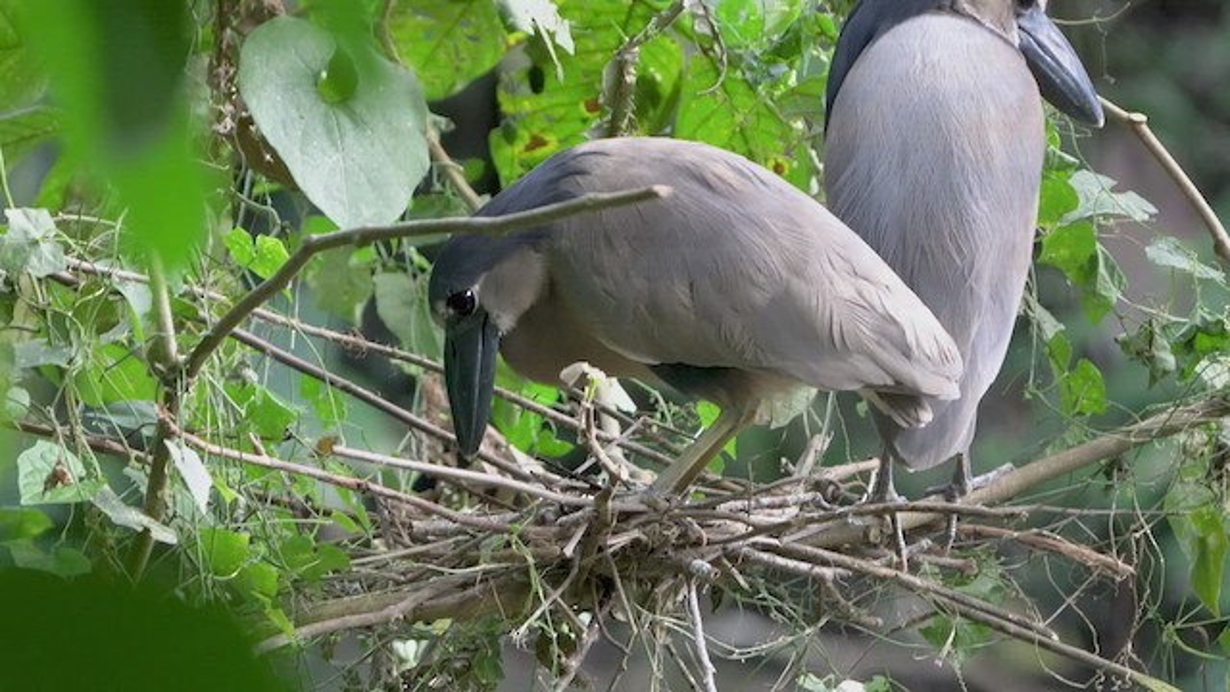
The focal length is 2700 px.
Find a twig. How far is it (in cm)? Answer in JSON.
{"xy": [375, 350], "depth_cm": 184.5}
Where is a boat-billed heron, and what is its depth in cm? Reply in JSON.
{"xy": [683, 296], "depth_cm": 177.4}
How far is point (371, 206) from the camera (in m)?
1.34
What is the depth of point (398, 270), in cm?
208.6
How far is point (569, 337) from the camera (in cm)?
190.9
